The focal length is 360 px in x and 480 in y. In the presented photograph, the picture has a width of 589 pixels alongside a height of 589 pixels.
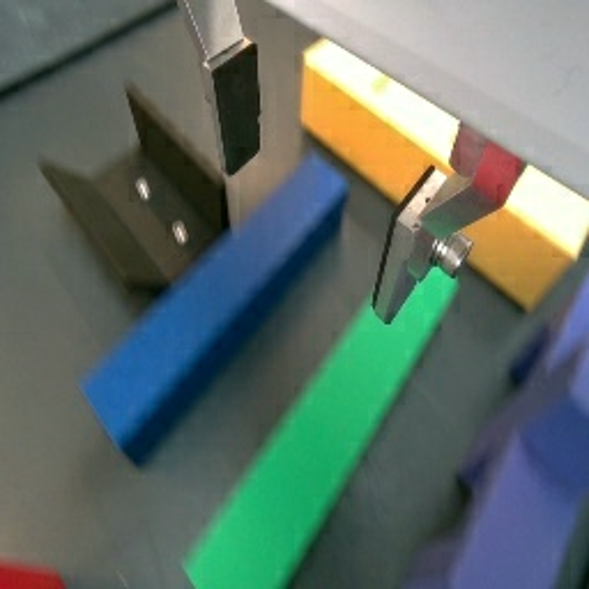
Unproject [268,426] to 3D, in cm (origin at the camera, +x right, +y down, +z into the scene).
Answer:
(-1.2, 6.2, 22.5)

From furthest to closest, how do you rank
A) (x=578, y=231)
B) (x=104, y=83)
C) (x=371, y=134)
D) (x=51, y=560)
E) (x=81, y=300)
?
(x=104, y=83), (x=371, y=134), (x=81, y=300), (x=578, y=231), (x=51, y=560)

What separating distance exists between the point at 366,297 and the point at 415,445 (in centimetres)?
8.4

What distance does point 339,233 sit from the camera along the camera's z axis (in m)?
0.293

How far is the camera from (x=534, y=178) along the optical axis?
248 mm

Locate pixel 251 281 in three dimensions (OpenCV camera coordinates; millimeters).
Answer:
(-23, -6, 226)

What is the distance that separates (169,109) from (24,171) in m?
0.135

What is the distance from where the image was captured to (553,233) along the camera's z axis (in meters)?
0.226

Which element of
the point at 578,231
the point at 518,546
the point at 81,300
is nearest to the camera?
the point at 518,546

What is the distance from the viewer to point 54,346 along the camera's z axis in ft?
0.803

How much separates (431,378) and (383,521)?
3.11 inches

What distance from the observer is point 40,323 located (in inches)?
9.92

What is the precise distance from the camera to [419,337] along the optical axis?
214mm

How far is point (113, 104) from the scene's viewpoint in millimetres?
356

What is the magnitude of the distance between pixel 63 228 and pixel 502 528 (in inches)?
12.77

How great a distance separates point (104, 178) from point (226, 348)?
0.170m

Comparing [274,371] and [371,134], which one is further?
[371,134]

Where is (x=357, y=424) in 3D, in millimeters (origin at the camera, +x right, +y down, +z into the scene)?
(37, 52, 191)

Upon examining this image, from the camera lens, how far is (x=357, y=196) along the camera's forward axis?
0.310 meters

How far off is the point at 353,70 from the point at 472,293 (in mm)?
166

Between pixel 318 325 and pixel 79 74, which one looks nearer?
pixel 318 325

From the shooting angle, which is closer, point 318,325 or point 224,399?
point 224,399

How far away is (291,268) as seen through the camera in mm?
251
